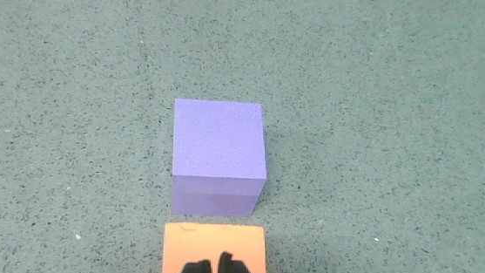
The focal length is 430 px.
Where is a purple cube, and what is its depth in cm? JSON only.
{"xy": [219, 172], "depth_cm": 27.2}
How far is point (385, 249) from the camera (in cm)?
32.5
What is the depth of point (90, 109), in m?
0.359
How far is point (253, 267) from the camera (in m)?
0.248
